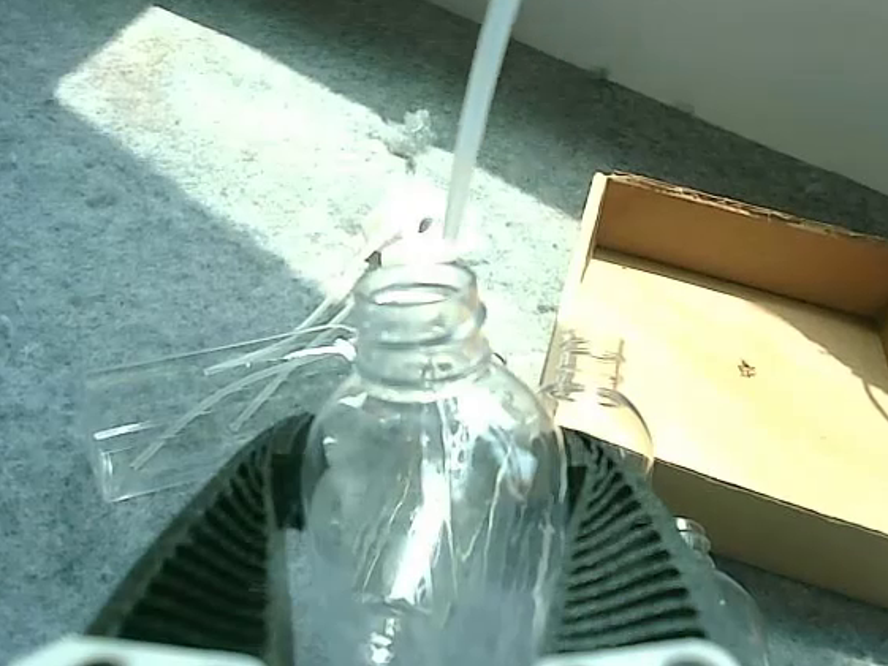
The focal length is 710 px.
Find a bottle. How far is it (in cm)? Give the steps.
Position in the image: (432, 475)
Opposite edges: (303, 473), (564, 473)
Apparent size = 564 - 303 = 261 px
True size: about 4.1 cm
Depth = focal length * true size / apparent size = 710 * 4.1 / 261 = 11.2 cm
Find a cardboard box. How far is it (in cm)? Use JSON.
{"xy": [774, 340], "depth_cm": 32.1}
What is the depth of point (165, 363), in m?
0.275
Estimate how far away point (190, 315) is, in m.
0.295
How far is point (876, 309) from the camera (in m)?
0.334
